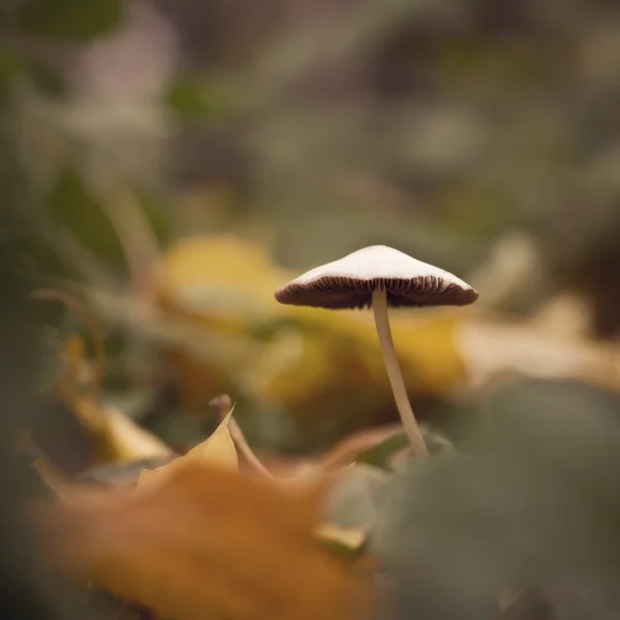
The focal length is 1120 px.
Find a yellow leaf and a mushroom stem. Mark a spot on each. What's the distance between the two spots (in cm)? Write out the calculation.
Yellow leaf: pixel (198, 454), depth ≈ 22.7 cm
Mushroom stem: pixel (397, 373), depth ≈ 24.6 cm
Gap across the image ≈ 4.4 cm
Depth gap = 24.6 - 22.7 = 1.9 cm
Total distance = √(gap across the image² + depth gap²) = √(4.4² + 1.9²) = 4.8 cm
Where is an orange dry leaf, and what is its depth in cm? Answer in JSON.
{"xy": [204, 549], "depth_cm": 19.7}
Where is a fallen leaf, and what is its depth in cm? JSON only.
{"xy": [118, 434], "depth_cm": 29.5}
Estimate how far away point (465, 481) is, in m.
0.194
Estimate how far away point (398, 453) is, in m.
0.253
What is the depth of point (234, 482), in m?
0.202
